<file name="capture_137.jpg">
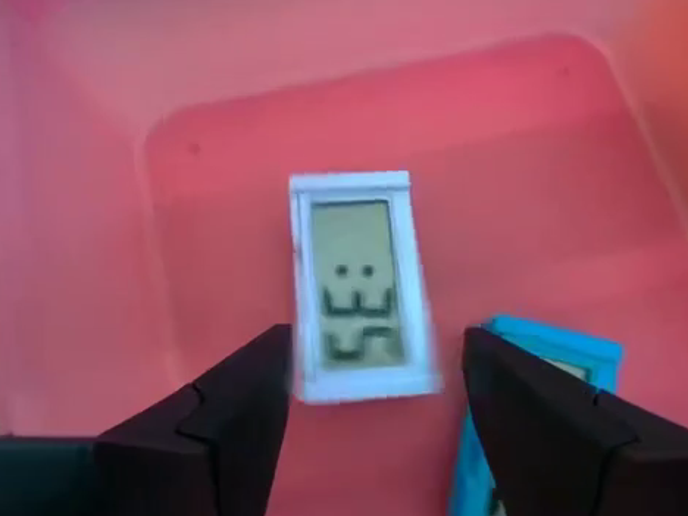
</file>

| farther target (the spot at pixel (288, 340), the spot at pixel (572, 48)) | the spot at pixel (572, 48) |
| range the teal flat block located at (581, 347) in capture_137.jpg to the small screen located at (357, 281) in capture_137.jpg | 6cm |
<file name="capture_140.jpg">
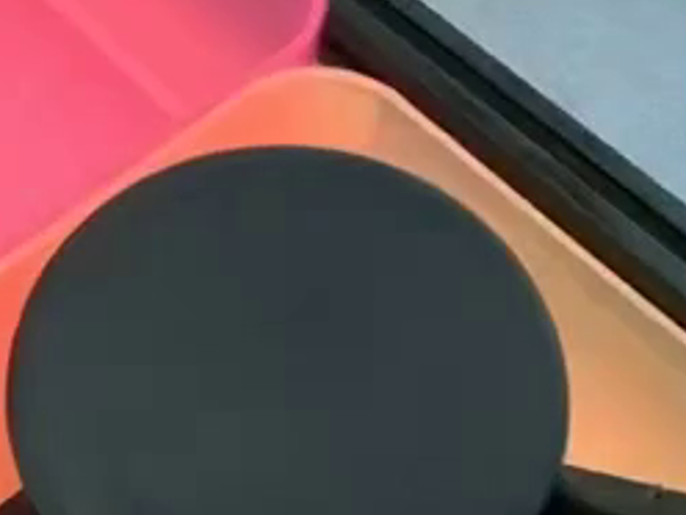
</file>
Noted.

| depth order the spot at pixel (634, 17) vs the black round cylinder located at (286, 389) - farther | the spot at pixel (634, 17) |
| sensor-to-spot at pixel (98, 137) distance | 23cm |
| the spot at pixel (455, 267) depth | 8cm |
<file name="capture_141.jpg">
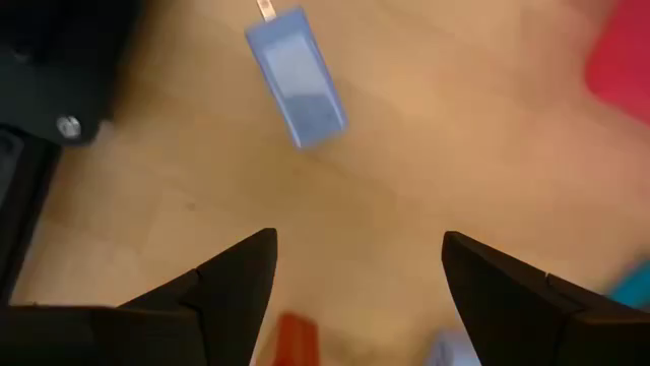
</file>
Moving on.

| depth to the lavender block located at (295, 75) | 14cm |
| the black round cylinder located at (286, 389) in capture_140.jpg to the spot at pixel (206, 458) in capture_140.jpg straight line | 1cm |
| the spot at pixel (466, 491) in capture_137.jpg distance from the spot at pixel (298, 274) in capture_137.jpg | 7cm |
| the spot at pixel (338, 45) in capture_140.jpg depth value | 24cm |
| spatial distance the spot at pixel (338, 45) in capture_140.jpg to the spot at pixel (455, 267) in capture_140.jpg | 17cm |
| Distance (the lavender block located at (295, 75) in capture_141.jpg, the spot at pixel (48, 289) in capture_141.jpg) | 19cm |
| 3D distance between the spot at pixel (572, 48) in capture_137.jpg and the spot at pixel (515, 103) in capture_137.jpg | 3cm |
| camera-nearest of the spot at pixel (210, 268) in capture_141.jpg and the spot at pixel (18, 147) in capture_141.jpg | the spot at pixel (210, 268) in capture_141.jpg |
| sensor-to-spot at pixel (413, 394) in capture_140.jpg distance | 8cm |
